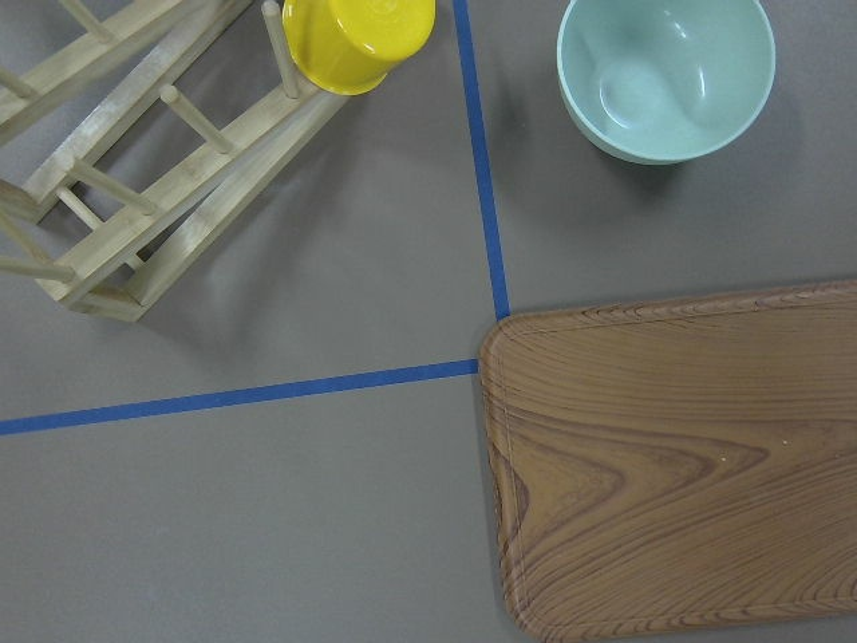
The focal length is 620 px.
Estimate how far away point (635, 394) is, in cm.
41.6
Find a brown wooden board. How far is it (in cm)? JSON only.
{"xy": [668, 454], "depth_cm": 41.2}
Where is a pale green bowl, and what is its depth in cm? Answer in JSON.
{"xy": [666, 73], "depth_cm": 43.6}
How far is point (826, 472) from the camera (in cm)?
40.9
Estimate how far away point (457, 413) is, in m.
0.428
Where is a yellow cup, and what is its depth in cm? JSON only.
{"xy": [359, 42], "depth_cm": 33.9}
